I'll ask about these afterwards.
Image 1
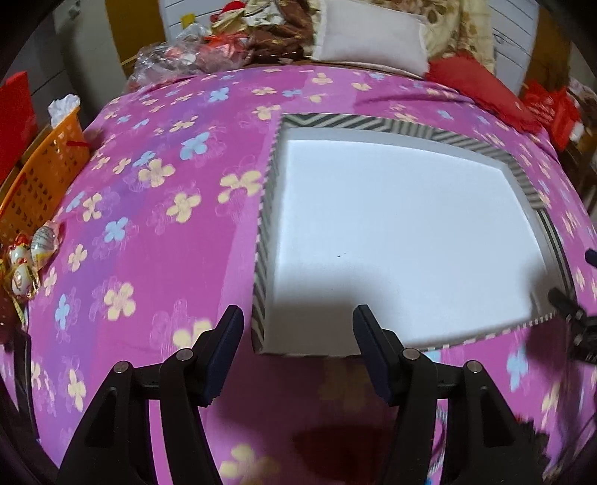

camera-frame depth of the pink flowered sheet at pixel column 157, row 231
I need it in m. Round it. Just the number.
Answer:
0.19
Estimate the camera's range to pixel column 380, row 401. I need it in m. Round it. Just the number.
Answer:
0.12
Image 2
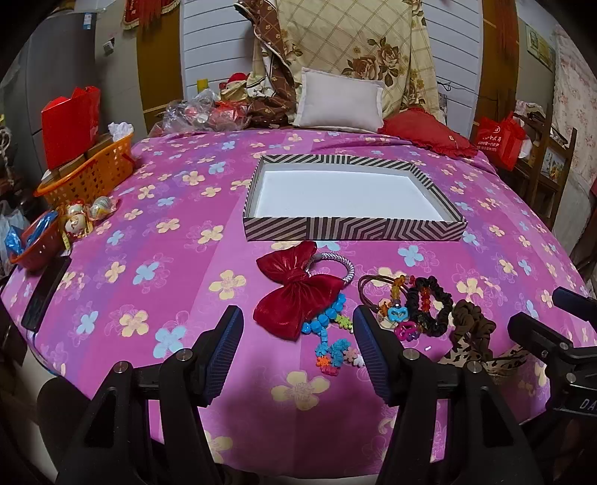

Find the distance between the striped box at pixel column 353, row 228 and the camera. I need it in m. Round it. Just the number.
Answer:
0.28
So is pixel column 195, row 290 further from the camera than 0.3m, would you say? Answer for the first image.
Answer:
no
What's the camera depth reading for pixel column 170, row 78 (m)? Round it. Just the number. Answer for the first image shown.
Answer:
0.45
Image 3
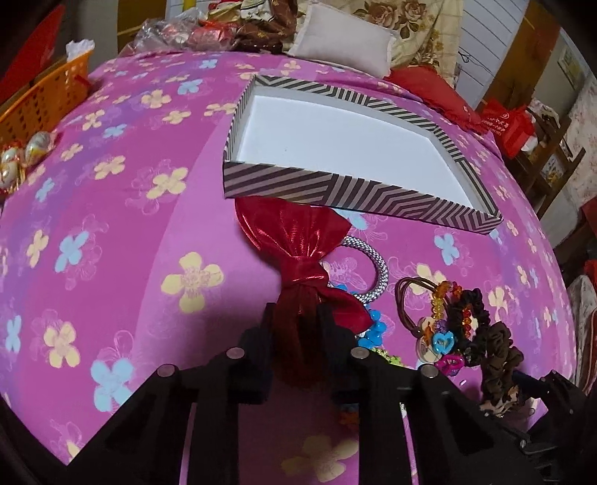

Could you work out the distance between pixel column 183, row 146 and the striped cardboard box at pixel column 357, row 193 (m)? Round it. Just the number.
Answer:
0.18
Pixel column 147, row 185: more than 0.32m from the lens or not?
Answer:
no
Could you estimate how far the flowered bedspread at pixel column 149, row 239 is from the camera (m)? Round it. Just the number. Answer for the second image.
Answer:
0.30
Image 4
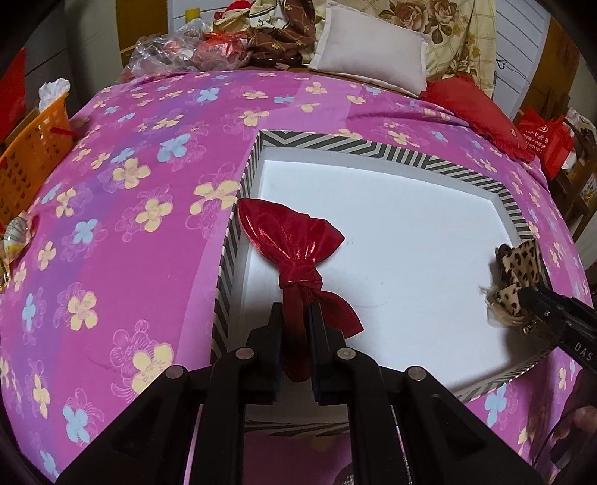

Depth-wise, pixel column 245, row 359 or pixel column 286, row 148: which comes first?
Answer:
pixel column 245, row 359
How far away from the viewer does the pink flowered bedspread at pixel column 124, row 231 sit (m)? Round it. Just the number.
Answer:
0.16
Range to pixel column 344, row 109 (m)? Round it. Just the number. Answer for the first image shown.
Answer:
0.28
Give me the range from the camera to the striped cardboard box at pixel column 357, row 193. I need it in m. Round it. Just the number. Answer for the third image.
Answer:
0.17
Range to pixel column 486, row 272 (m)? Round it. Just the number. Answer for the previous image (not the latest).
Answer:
0.20
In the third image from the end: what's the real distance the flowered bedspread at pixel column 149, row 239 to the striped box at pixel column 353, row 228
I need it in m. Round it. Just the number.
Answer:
0.30
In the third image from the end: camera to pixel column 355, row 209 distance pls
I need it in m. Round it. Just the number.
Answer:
0.35
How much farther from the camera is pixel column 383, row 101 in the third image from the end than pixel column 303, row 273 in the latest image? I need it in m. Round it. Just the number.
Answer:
0.80
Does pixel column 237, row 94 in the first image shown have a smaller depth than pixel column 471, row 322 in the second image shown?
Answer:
no
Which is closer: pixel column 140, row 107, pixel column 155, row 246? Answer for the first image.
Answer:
pixel column 155, row 246
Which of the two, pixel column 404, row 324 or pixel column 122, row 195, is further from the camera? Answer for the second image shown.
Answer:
pixel column 122, row 195
